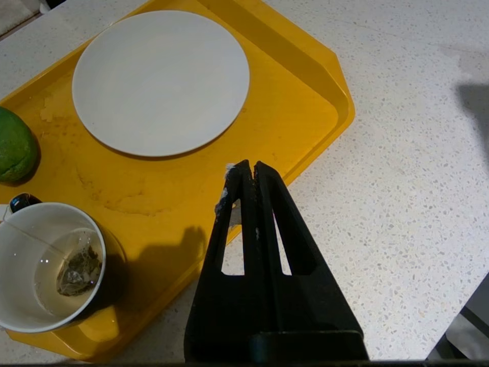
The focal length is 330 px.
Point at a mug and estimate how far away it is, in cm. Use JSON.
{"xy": [40, 264], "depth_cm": 27.2}
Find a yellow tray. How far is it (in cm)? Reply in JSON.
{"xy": [302, 77], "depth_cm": 40.6}
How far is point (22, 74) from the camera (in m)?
0.41
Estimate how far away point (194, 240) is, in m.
0.33
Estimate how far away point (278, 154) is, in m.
0.37
